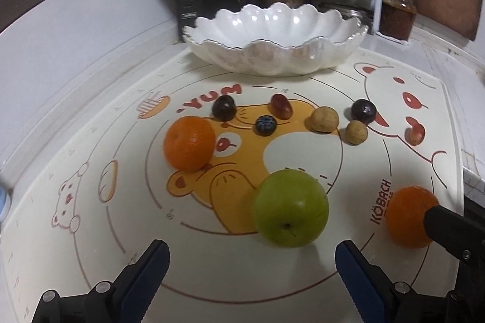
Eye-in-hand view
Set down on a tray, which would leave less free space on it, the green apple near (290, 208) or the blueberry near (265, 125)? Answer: The green apple.
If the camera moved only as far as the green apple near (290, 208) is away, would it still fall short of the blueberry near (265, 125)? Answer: Yes.
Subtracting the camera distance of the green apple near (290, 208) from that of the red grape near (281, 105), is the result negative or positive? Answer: Positive.
